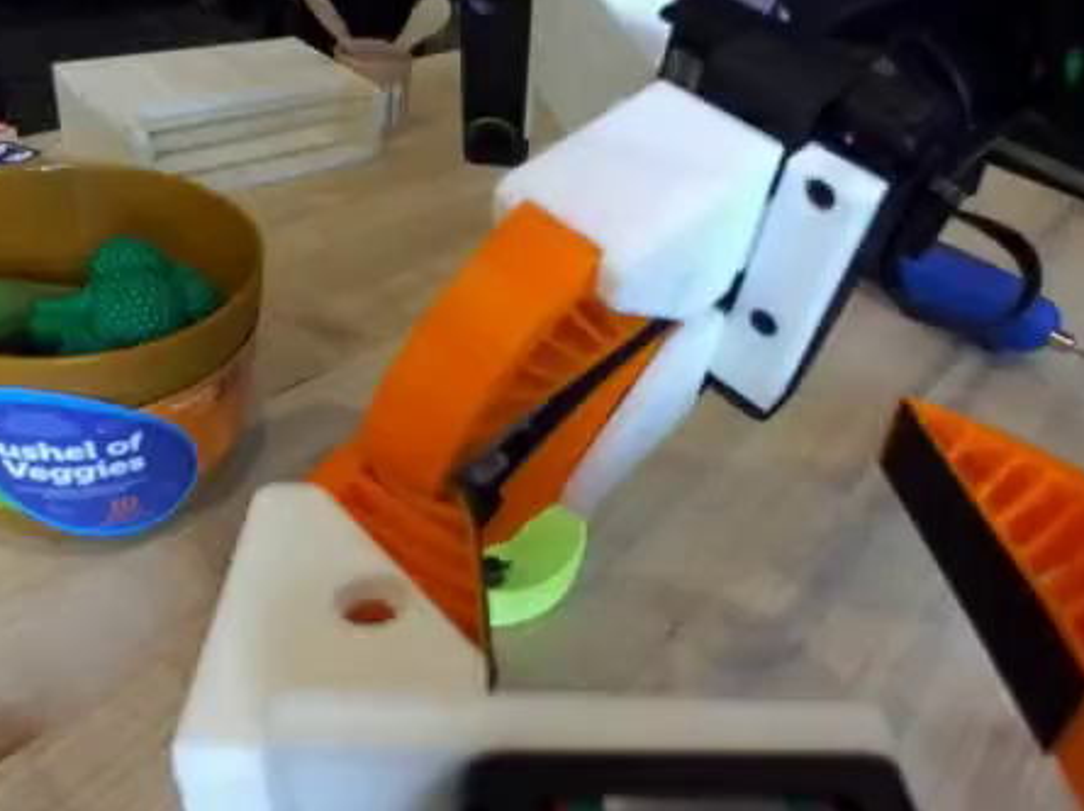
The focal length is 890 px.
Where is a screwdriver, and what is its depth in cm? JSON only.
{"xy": [958, 288], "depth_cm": 57.2}
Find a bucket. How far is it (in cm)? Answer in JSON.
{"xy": [81, 437], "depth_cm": 29.6}
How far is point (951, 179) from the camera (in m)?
0.23
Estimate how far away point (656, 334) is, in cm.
20.8
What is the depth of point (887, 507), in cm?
43.4
